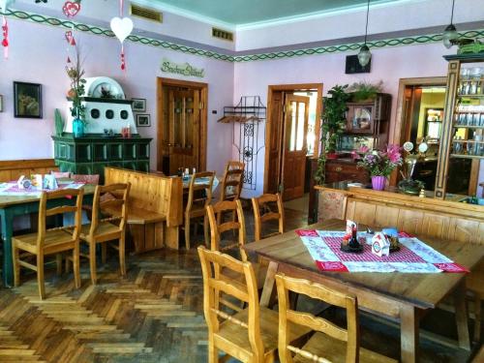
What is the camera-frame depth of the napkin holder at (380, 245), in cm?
236.1
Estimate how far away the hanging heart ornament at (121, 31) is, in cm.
413.3
